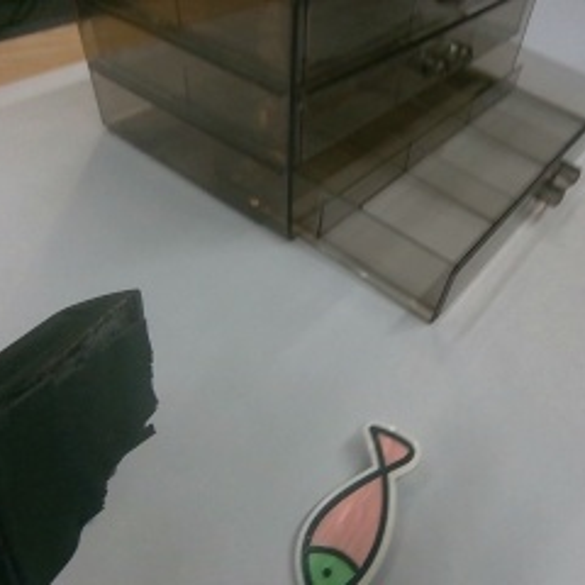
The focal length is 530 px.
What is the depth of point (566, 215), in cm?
28.2
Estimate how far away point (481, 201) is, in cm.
28.0
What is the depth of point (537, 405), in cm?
19.8
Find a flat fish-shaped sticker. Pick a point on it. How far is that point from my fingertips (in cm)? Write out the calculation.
Where the fingertips would meet: at (406, 328), depth ≈ 11.4 cm
Flat fish-shaped sticker: at (359, 510), depth ≈ 15.5 cm
Ahead = object depth − fingertip depth = 15.5 − 11.4 = 4.1 cm
Right of the fingertips ≈ -1.0 cm
Down from the fingertips ≈ 5.6 cm
Total distance = √(ahead² + right² + down²) = √(4.1² + (-1.0)² + 5.6²) = 7.0 cm
